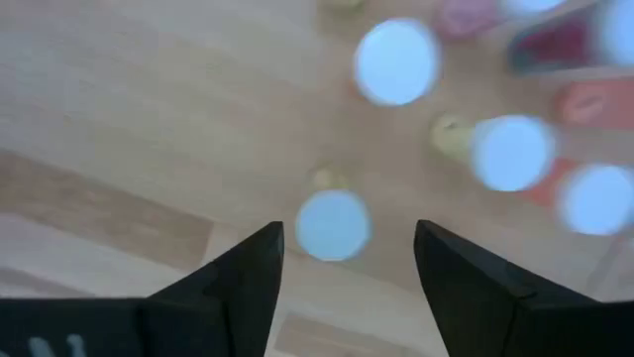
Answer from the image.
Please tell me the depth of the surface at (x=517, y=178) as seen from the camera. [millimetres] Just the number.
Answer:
112
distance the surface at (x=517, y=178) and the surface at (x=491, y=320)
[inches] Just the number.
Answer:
2.6
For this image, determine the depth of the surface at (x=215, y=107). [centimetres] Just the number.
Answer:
16.9
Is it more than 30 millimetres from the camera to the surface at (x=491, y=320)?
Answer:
Yes.
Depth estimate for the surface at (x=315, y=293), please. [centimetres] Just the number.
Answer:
24.5
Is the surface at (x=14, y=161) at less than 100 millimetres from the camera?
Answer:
No.
